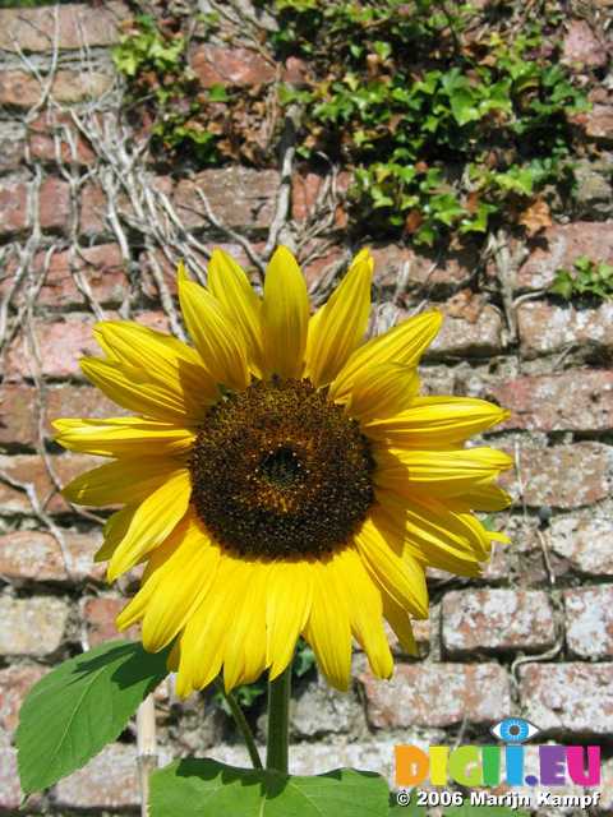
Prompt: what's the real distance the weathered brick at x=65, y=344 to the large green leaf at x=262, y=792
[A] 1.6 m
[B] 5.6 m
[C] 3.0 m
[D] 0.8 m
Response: D

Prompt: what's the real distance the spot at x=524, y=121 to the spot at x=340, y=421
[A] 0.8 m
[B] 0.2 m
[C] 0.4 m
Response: A

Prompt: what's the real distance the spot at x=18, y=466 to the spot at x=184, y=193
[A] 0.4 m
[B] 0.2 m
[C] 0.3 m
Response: A

